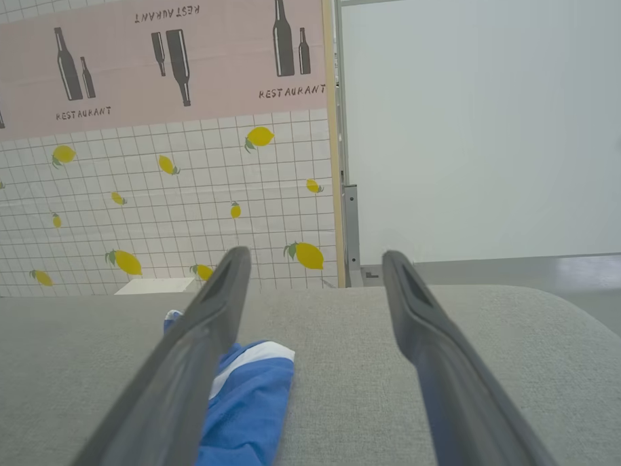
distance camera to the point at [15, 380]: 0.34 metres
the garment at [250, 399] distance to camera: 0.25 metres
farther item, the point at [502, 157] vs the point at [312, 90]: the point at [502, 157]
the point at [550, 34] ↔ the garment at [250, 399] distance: 1.17 metres
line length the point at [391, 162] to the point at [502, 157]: 0.33 metres
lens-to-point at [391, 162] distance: 1.05 metres
